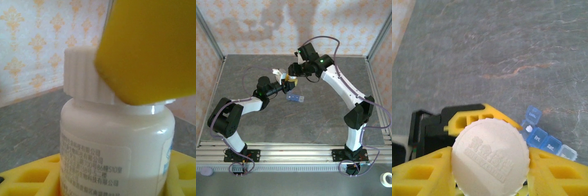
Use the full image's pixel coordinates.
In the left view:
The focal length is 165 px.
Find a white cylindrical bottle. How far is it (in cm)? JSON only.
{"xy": [116, 150], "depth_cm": 5.1}
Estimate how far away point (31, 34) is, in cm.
45.7
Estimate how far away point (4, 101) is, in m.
0.464
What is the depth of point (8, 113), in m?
0.427
